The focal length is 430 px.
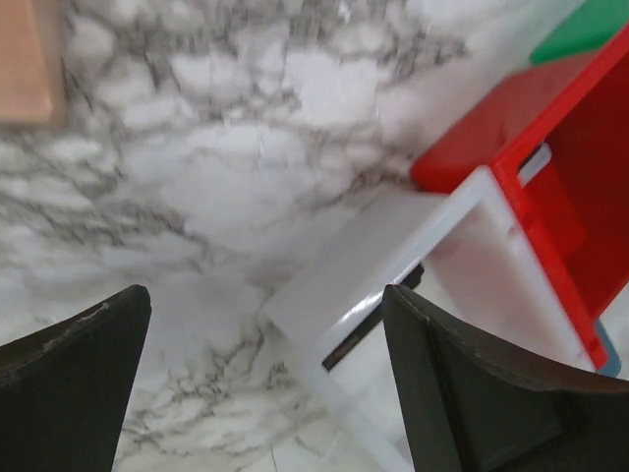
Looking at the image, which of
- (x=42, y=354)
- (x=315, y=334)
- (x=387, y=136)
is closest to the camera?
(x=42, y=354)

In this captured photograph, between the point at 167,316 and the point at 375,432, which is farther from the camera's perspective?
the point at 167,316

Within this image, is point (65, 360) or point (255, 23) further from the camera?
point (255, 23)

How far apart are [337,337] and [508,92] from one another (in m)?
0.185

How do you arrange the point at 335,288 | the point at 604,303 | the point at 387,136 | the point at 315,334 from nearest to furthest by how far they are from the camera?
the point at 315,334
the point at 335,288
the point at 387,136
the point at 604,303

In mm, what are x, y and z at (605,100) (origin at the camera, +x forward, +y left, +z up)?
(250, -164, 76)

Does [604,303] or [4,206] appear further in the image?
[604,303]

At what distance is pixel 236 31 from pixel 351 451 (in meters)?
0.261

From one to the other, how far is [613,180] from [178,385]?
0.295 meters

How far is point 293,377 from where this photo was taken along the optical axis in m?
0.253

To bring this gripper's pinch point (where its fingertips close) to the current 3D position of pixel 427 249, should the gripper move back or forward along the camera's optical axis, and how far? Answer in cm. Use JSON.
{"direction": "forward", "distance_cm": 3.4}

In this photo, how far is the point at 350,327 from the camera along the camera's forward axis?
0.559ft

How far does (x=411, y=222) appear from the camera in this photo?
196 mm

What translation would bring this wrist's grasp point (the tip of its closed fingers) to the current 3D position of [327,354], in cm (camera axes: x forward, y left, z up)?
(2.0, -2.2, -2.6)

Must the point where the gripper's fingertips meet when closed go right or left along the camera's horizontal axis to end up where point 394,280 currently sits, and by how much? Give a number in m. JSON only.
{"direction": "right", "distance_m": 0.049}

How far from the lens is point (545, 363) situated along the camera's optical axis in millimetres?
82

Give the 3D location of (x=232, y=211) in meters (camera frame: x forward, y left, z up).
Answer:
(0.224, 0.044, 0.013)

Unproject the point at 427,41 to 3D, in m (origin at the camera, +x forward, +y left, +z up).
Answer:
(0.260, -0.067, 0.116)

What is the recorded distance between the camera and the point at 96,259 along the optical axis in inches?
7.85

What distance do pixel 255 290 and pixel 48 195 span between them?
0.368 ft

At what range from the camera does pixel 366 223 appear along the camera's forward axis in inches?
9.31

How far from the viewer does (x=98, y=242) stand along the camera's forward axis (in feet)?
0.653

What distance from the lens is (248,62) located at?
217 mm

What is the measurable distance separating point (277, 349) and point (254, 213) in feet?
0.264

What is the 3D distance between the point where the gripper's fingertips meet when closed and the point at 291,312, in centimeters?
6.3

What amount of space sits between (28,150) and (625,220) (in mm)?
359

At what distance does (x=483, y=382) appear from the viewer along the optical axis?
0.078m
